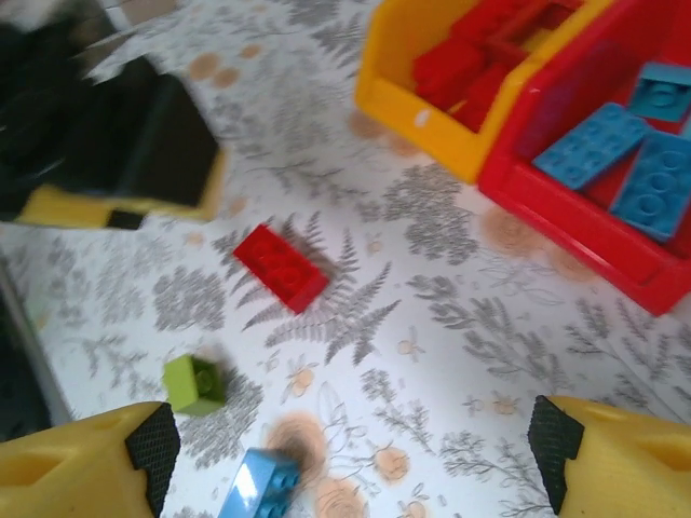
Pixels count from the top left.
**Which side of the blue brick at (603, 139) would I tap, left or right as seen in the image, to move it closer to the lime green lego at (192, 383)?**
right

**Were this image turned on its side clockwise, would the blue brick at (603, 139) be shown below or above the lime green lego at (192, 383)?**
below

